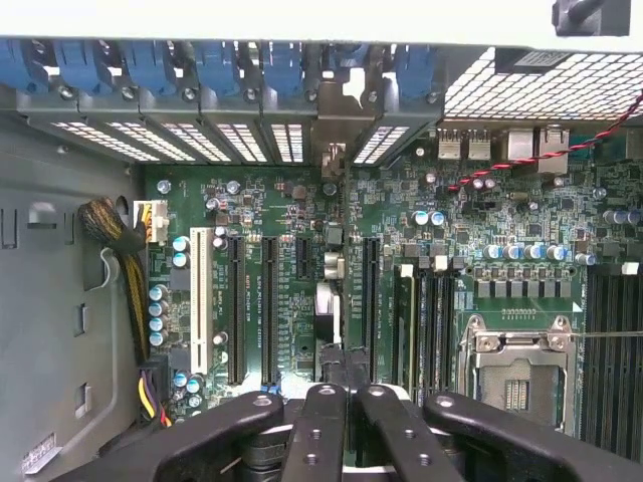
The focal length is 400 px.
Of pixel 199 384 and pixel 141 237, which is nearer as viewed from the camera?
pixel 141 237

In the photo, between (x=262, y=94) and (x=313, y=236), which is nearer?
(x=262, y=94)

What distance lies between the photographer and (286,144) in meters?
0.180

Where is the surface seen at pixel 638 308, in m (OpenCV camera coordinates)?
(0.202, 0.040, 0.248)

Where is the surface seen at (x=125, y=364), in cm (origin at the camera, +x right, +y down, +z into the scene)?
(-11.2, 6.8, 22.4)

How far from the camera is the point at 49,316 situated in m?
0.160

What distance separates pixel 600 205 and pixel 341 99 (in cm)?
20.6

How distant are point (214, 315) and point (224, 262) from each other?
0.033 metres

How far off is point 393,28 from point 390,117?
45 millimetres

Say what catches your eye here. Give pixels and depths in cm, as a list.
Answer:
- green main board [301, 271]: 24.0 cm

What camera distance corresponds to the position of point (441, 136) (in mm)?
226

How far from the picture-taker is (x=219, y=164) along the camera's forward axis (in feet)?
0.768

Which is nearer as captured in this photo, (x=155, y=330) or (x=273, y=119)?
(x=273, y=119)

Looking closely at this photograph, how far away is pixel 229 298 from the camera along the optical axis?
0.787ft

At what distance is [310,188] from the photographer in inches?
9.47

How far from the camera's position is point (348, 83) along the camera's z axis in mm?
131

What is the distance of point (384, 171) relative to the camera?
0.242 meters

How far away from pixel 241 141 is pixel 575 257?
21.5 centimetres
